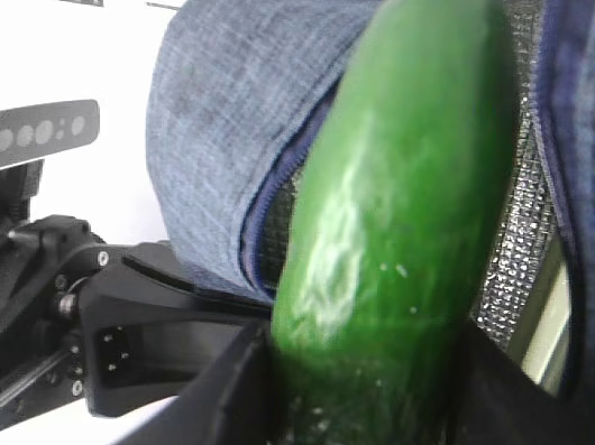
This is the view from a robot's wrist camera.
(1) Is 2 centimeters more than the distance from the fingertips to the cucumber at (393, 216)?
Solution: No.
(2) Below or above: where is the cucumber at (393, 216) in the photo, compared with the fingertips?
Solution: Above.
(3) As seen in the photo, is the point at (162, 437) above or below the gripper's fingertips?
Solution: Below.
